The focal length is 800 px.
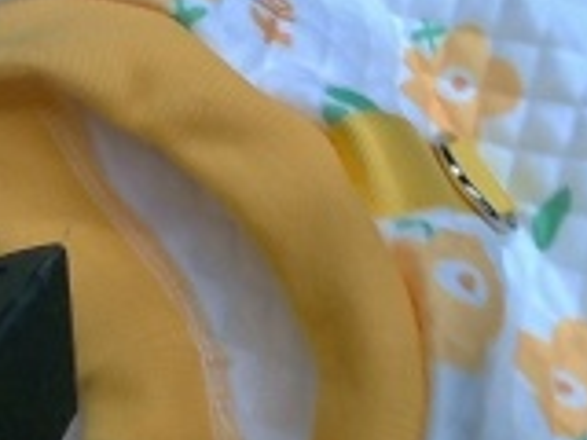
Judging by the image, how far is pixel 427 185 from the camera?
0.442 feet

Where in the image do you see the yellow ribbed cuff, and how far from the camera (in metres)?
[45, 181], 0.141 metres

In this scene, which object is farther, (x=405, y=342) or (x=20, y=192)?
(x=20, y=192)

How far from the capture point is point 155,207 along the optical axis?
0.452ft

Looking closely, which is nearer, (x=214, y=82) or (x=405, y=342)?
(x=405, y=342)

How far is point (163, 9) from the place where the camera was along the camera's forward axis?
144 millimetres

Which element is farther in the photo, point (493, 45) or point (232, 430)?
point (493, 45)

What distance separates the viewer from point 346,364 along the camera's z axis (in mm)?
114

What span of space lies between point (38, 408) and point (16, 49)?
0.07m

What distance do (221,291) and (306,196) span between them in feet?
0.07

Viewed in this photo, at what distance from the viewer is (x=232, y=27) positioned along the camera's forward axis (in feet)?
0.48

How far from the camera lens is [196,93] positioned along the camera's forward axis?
0.13m

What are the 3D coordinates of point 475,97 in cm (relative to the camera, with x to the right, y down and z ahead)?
(4.0, -2.7, 17.9)

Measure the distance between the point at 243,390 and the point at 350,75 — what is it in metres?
0.06

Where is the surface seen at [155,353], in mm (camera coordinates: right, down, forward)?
(-22, 22, 127)

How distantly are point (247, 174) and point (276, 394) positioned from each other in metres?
0.04

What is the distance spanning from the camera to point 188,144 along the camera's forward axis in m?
0.13

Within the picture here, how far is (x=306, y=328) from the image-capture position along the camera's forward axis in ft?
0.40
